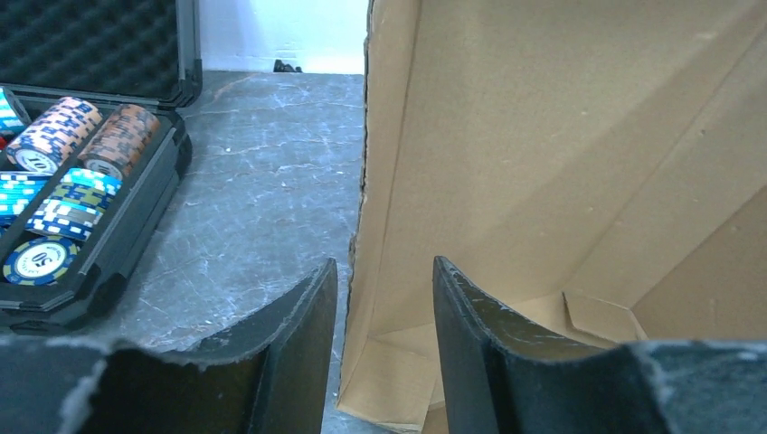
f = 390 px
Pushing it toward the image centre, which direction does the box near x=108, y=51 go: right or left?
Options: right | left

right

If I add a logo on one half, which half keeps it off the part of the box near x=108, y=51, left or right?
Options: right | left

right

